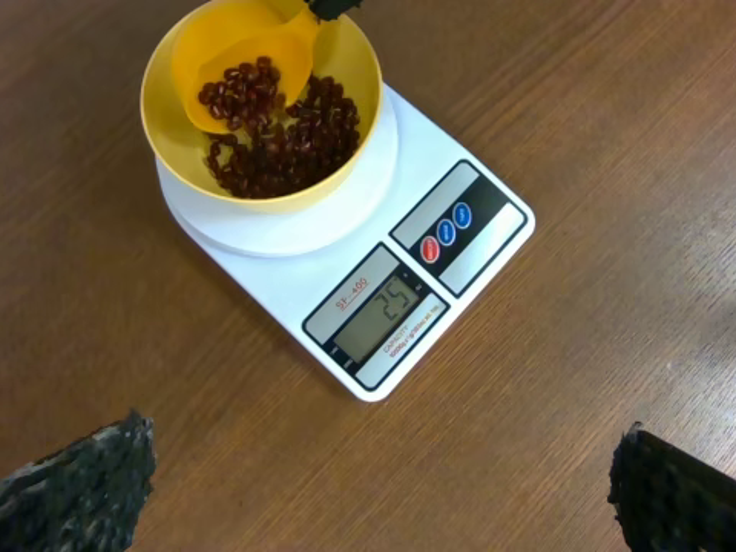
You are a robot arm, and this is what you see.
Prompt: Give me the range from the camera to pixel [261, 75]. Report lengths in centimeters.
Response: 23.8 cm

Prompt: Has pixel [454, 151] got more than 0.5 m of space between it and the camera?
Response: No

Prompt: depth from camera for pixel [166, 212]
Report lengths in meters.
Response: 0.326 m

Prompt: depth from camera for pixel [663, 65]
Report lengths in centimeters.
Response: 33.8 cm

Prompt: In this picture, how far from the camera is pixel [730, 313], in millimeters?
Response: 294 mm

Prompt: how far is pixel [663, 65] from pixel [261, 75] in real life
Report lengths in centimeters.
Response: 28.1 cm

